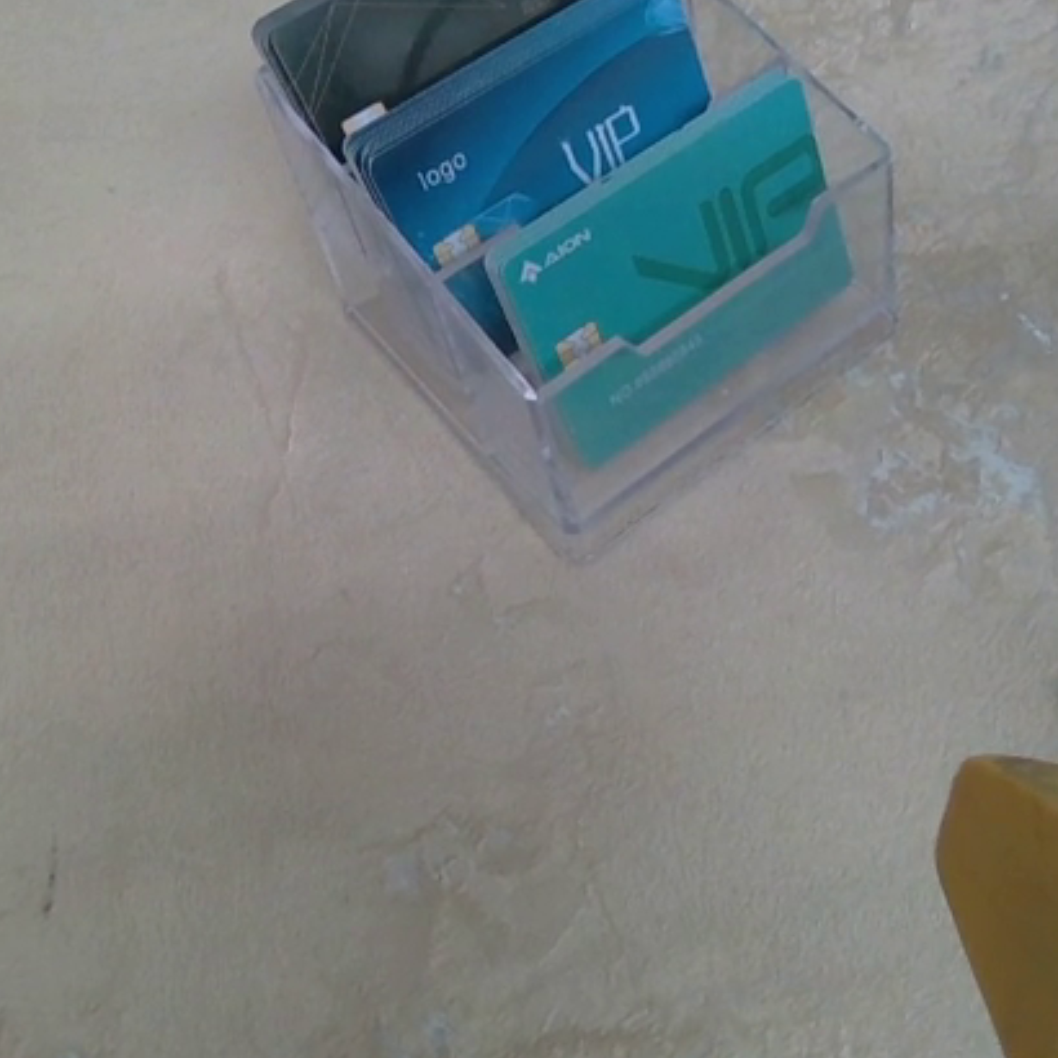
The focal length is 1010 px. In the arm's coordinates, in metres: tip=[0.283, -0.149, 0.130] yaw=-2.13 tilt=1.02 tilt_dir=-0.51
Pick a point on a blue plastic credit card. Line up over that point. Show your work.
Blue plastic credit card: pixel (602, 78)
Spot straight below the gripper: (475, 945)
Offset right in the picture ≈ 0.033 m
Offset up in the picture ≈ 0.168 m
Picture right, in the arm's axes = (cos(yaw), sin(yaw)) = (cos(-2.13), sin(-2.13)) = (-0.531, -0.848)
Picture up, in the arm's axes = (-sin(yaw), cos(yaw)) = (0.848, -0.531)
Move = offset right × picture right + offset up × picture up = 0.033 × (-0.531, -0.848) + 0.168 × (0.848, -0.531) = (0.125, -0.117) m
New position = tip + move = (0.283, -0.149) + (0.125, -0.117) = (0.408, -0.266) m
Distance to move = √(0.125² + (-0.117)²) = 0.171 m
Lined up already (within 0.02 m)? 0.171 ≥ 0.02, so no
